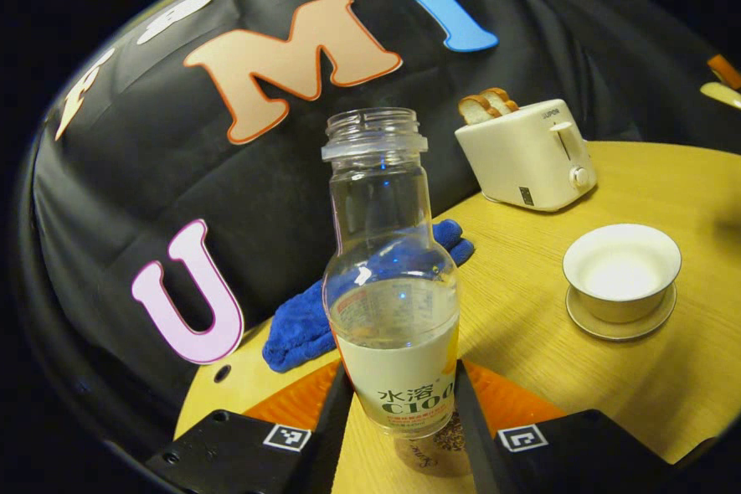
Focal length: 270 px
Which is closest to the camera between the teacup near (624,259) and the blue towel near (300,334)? The teacup, by the look of it.
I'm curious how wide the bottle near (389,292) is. About 2.0 inches, judging by the image.
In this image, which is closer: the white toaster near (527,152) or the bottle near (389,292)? The bottle, it seems.
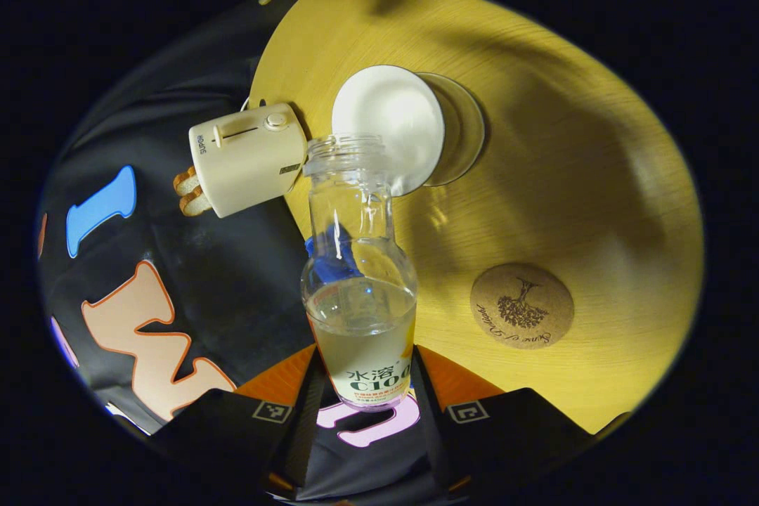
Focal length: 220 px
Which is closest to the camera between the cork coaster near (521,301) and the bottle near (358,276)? The bottle, by the look of it.
